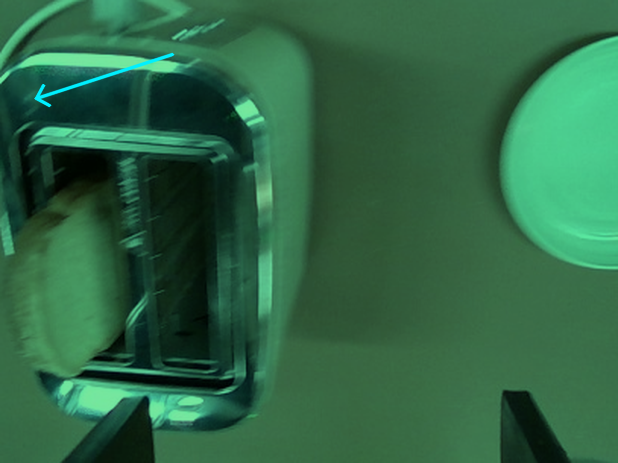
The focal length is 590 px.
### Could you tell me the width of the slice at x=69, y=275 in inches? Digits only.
2.5

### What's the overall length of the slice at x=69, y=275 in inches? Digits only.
4.0

